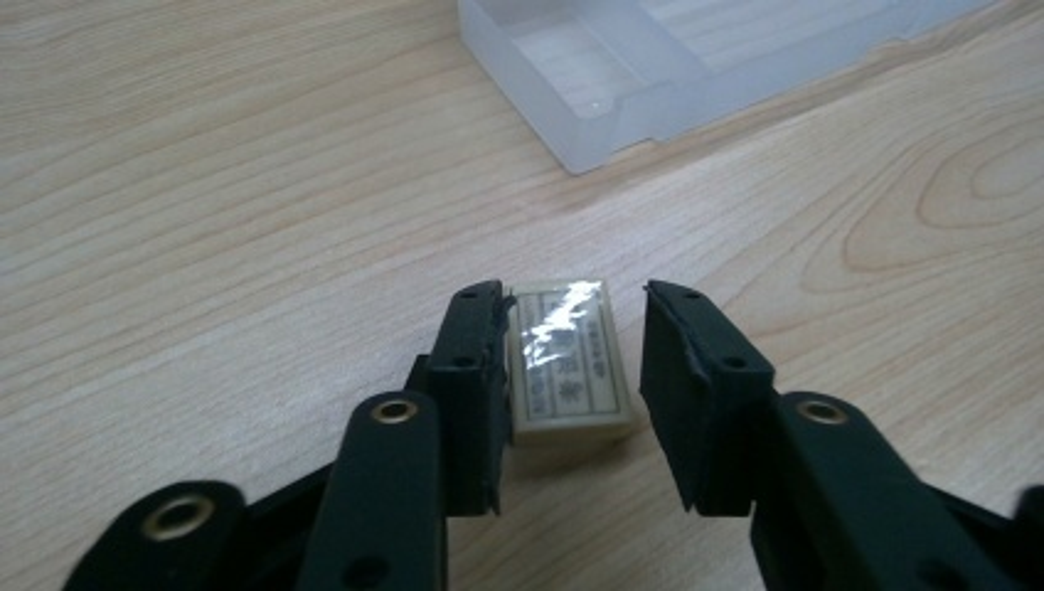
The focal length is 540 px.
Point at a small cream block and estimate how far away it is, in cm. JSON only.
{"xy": [570, 400], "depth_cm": 9.6}
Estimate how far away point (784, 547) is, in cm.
6.4
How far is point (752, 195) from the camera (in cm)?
14.6
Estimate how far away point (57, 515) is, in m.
0.099
